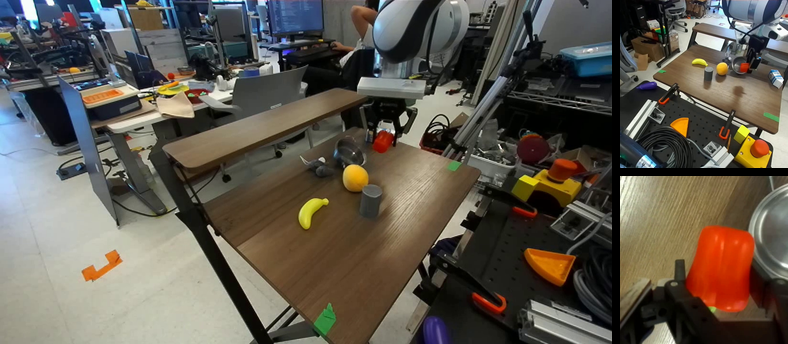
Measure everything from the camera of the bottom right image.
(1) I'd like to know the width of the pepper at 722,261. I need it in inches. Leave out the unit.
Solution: 1.6
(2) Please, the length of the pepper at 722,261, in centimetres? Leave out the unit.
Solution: 5.8
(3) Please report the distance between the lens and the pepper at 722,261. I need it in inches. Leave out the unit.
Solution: 5.8
